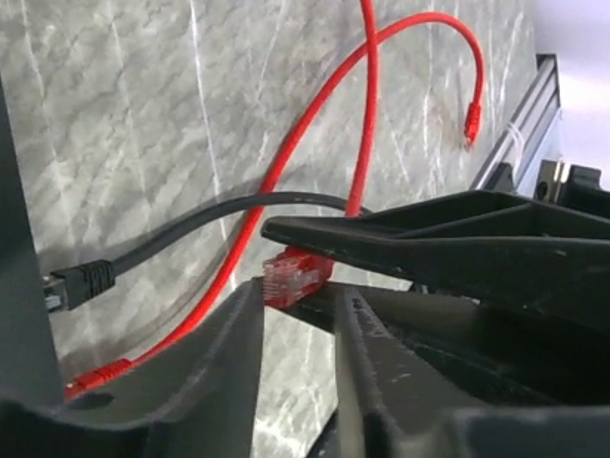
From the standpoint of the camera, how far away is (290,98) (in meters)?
0.306

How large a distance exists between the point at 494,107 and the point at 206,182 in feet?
1.208

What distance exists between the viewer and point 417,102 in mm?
420

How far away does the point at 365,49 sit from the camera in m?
0.346

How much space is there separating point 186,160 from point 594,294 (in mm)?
184

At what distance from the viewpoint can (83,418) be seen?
6.6cm

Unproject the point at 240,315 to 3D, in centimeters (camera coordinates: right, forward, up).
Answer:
(-1.4, 13.0, -1.9)

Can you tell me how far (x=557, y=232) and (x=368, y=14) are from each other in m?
0.225

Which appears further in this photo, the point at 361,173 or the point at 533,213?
the point at 361,173

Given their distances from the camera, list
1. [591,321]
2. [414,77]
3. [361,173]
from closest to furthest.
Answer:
[591,321] → [361,173] → [414,77]

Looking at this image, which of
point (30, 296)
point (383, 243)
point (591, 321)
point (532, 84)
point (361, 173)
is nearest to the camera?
point (591, 321)

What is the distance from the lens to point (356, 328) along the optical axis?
0.366 feet

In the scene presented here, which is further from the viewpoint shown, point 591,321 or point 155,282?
point 155,282

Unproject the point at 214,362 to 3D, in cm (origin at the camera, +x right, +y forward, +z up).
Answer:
(-1.6, 10.3, -2.4)

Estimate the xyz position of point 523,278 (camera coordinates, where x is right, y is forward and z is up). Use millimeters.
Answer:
(50, 130, -11)

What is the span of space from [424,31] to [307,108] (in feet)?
0.497

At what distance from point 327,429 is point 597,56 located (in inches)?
20.79

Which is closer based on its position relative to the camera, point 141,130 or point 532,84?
point 141,130

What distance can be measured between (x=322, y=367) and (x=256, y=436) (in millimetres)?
66

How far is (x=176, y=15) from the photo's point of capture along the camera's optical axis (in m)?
0.242

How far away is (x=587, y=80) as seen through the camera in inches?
26.47

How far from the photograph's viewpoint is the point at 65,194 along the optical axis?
21.4 cm

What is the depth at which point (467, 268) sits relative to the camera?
13.9cm
